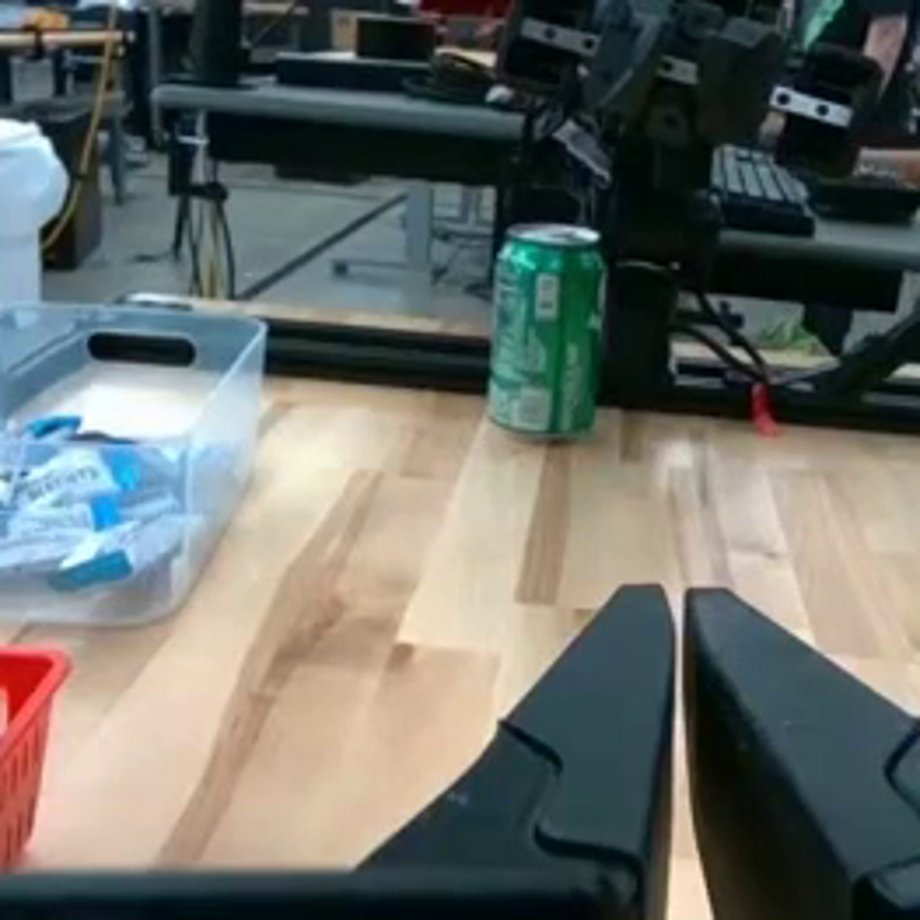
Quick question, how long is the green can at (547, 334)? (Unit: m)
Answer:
It comes to about 0.116 meters.
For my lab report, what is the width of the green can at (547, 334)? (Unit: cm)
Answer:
Close to 6.0 centimeters.
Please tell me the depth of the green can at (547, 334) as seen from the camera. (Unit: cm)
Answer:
Approximately 64.5 centimeters.
